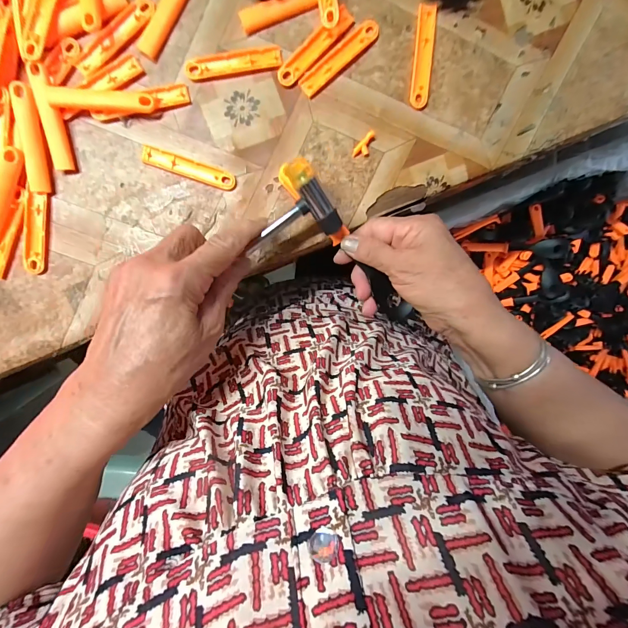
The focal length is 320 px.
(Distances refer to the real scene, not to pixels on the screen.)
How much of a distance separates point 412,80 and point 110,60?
240mm

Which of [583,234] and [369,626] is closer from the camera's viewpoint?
[369,626]

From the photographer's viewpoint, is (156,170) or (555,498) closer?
(555,498)

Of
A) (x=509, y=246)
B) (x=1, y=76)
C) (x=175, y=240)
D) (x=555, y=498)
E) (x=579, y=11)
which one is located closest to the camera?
(x=555, y=498)

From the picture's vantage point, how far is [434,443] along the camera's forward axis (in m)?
0.175

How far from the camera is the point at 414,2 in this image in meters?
0.255

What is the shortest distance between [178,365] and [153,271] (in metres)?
0.058

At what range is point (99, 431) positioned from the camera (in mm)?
184

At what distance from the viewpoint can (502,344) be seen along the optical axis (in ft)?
0.762

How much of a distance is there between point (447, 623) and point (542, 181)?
1.928 feet

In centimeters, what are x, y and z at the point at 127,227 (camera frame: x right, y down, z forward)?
(-15.6, -7.2, 26.7)

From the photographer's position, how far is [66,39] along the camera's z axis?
240 mm

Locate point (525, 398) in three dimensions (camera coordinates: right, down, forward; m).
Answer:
(0.171, 0.069, 0.258)

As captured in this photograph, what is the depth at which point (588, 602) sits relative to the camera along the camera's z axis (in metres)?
0.120

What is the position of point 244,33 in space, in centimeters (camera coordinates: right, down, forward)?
(-5.5, -22.3, 25.3)

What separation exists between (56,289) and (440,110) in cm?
35.7

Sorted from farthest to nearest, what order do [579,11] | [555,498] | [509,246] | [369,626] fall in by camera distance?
[509,246] > [579,11] > [555,498] > [369,626]

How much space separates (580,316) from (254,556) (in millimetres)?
783

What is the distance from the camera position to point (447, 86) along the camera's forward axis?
0.876 feet

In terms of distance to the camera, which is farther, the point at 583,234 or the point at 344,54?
the point at 583,234

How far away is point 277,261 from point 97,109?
0.180 metres

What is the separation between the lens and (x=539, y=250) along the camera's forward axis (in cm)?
56.2

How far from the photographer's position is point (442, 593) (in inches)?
4.88
